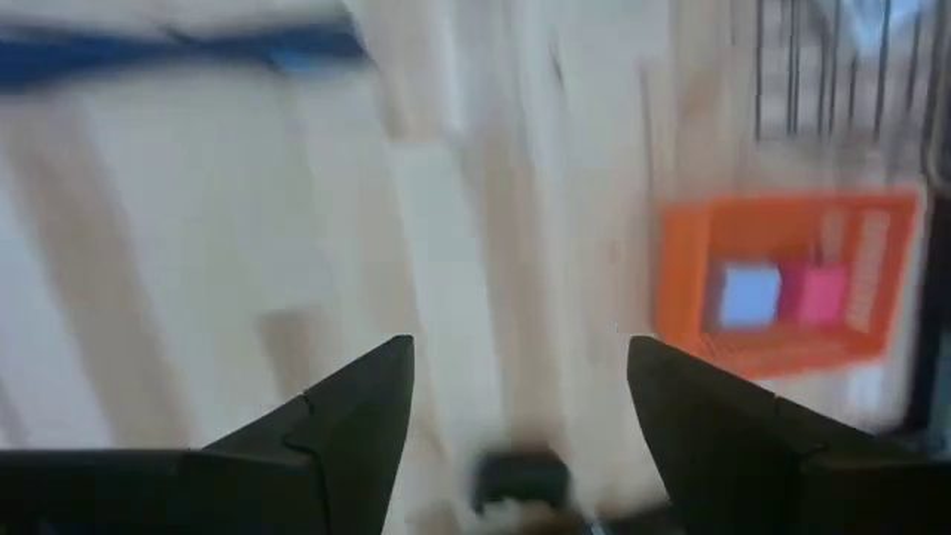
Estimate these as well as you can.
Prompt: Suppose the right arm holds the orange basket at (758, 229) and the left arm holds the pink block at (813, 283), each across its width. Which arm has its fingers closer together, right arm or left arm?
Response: Left arm.

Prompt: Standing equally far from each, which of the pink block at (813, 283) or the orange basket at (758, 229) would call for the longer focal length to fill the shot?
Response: The pink block.

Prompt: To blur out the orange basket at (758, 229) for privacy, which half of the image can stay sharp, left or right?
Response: Left.

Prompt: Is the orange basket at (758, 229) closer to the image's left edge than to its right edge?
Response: No.

